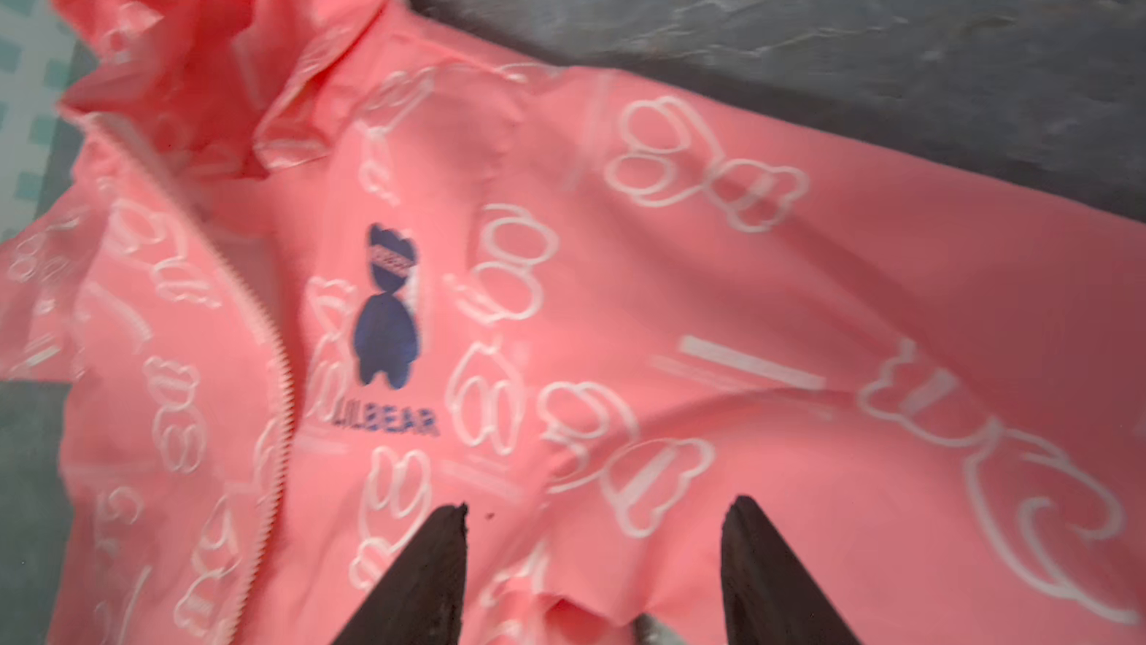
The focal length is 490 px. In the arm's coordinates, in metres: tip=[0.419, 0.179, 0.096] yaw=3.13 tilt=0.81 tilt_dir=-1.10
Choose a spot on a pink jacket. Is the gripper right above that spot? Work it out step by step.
Pink jacket: at (405, 271)
Where the gripper would land: (678, 490)
Gap right in the picture ≈ -0.116 m
Gap up in the picture ≈ 0.075 m
Picture right, in the arm's axes = (cos(yaw), sin(yaw)) = (cos(3.13), sin(3.13)) = (-1.000, 0.012)
Picture up, in the arm's axes = (-sin(yaw), cos(yaw)) = (-0.012, -1.000)
Move = gap right × picture right + gap up × picture up = -0.116 × (-1.000, 0.012) + 0.075 × (-0.012, -1.000) = (0.115, -0.076) m
Target = tip + move = (0.419, 0.179) + (0.115, -0.076) = (0.534, 0.103) m
Length of the move = √(0.115² + (-0.076)²) = 0.138 m
Lined up (within 0.02 m)? 0.138 ≥ 0.02, so no
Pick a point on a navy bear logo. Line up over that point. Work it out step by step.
Navy bear logo: at (386, 335)
Where the gripper would land: (678, 490)
Gap right in the picture ≈ -0.134 m
Gap up in the picture ≈ 0.050 m
Picture right, in the arm's axes = (cos(yaw), sin(yaw)) = (cos(3.13), sin(3.13)) = (-1.000, 0.012)
Picture up, in the arm's axes = (-sin(yaw), cos(yaw)) = (-0.012, -1.000)
Move = gap right × picture right + gap up × picture up = -0.134 × (-1.000, 0.012) + 0.050 × (-0.012, -1.000) = (0.133, -0.052) m
Target = tip + move = (0.419, 0.179) + (0.133, -0.052) = (0.552, 0.127) m
Length of the move = √(0.133² + (-0.052)²) = 0.143 m
Lined up to begin with (within 0.02 m)? 0.143 ≥ 0.02, so no
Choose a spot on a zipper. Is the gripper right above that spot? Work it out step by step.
Zipper: at (265, 328)
Where the gripper would land: (678, 490)
Gap right in the picture ≈ -0.226 m
Gap up in the picture ≈ 0.057 m
Picture right, in the arm's axes = (cos(yaw), sin(yaw)) = (cos(3.13), sin(3.13)) = (-1.000, 0.012)
Picture up, in the arm's axes = (-sin(yaw), cos(yaw)) = (-0.012, -1.000)
Move = gap right × picture right + gap up × picture up = -0.226 × (-1.000, 0.012) + 0.057 × (-0.012, -1.000) = (0.225, -0.060) m
Target = tip + move = (0.419, 0.179) + (0.225, -0.060) = (0.644, 0.119) m
Length of the move = √(0.225² + (-0.060)²) = 0.233 m
Lined up (within 0.02 m)? 0.233 ≥ 0.02, so no
